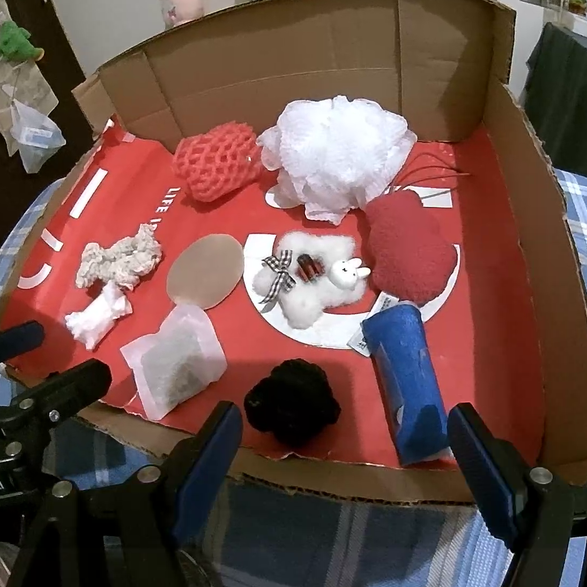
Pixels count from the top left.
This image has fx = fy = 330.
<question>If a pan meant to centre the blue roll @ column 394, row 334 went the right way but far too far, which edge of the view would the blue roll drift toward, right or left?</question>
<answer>Left</answer>
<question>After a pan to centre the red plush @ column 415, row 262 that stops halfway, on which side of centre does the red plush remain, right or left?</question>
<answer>Right</answer>
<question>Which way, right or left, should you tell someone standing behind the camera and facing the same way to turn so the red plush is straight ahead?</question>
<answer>Right</answer>
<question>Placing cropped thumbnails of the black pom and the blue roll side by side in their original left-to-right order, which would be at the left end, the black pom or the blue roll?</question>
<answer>The black pom</answer>
